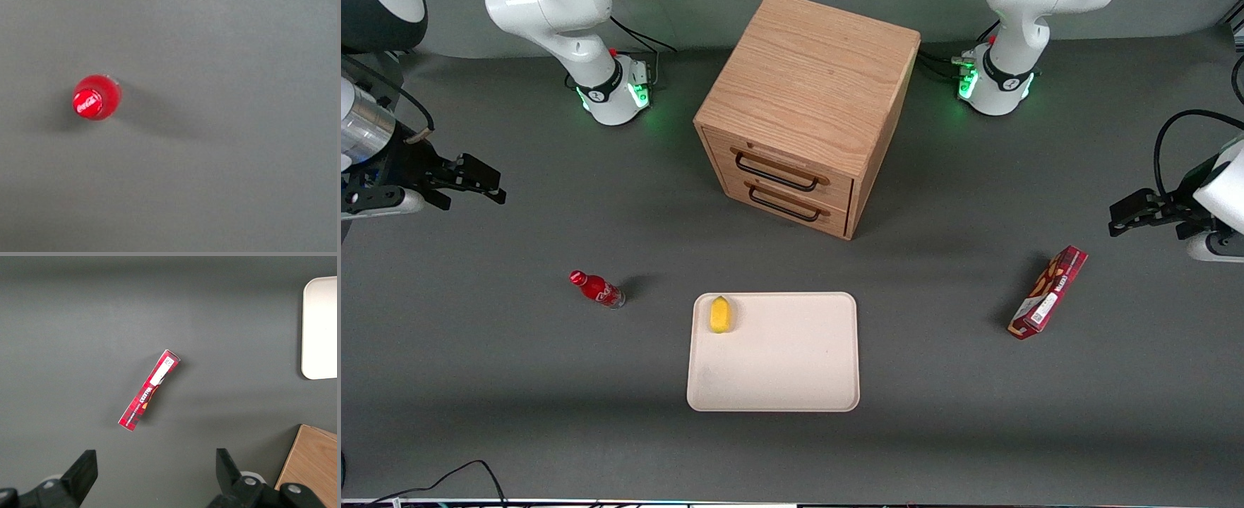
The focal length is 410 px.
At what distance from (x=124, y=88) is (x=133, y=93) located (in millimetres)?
15

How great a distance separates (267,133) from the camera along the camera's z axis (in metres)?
0.568

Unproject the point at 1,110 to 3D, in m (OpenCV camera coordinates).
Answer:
(-0.230, -0.021, 0.539)

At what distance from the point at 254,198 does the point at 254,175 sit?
3.3 cm

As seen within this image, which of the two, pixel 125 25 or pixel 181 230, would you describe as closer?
pixel 125 25

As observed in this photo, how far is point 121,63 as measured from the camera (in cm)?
54.3

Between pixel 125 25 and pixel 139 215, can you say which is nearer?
pixel 125 25

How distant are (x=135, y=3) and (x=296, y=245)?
1.299 ft

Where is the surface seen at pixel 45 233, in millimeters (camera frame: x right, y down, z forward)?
(-175, 154, 565)

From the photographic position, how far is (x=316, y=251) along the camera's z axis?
0.594m

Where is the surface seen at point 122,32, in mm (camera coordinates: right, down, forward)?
(-62, -124, 538)

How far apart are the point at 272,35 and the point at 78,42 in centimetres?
25.2

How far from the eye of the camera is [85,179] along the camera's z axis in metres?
0.559

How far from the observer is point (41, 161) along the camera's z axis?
1.810 ft

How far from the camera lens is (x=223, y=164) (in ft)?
1.868

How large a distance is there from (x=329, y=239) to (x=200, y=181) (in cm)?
19.4

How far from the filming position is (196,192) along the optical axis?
57.2cm

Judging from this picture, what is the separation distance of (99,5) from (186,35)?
0.392ft

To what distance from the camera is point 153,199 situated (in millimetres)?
570

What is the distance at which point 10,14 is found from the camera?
0.524 m
